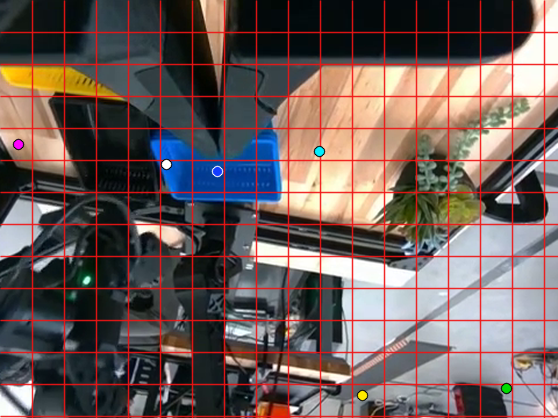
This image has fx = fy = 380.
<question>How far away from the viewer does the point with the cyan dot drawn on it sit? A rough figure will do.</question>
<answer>53 cm</answer>
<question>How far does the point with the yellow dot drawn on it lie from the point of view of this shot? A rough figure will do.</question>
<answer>502 cm</answer>
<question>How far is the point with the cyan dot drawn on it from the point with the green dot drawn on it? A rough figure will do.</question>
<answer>476 cm</answer>
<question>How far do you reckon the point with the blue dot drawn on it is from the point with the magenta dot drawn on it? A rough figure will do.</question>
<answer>33 cm</answer>
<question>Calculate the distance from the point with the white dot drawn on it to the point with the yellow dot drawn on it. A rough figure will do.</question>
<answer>534 cm</answer>
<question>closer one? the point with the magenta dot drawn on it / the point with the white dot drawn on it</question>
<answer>The point with the white dot drawn on it</answer>
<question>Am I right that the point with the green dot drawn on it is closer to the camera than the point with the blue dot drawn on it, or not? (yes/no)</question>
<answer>No</answer>
